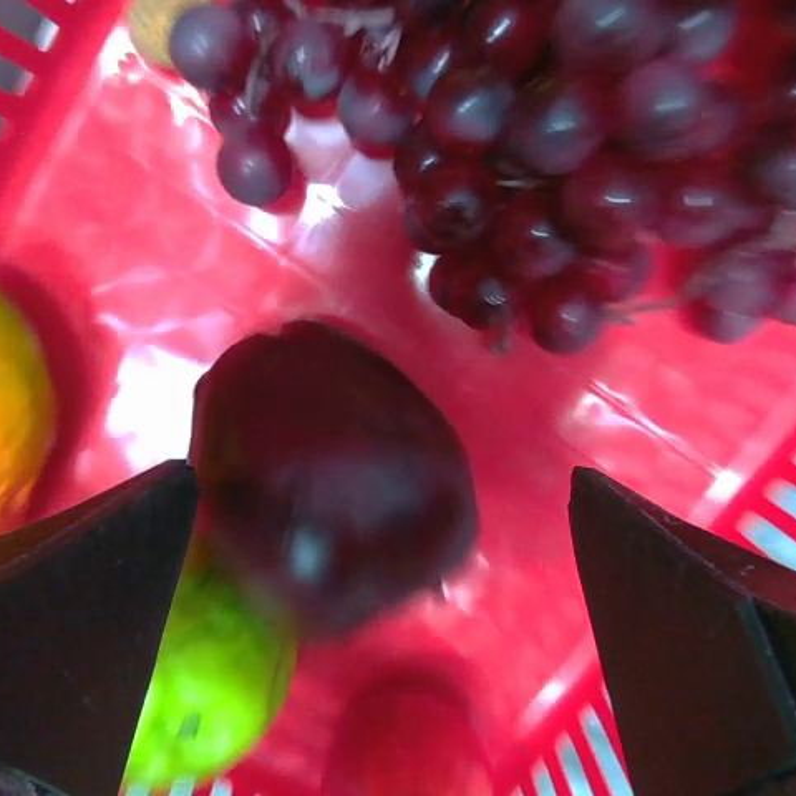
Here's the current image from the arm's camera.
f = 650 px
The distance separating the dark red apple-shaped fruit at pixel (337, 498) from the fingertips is 11 millimetres.
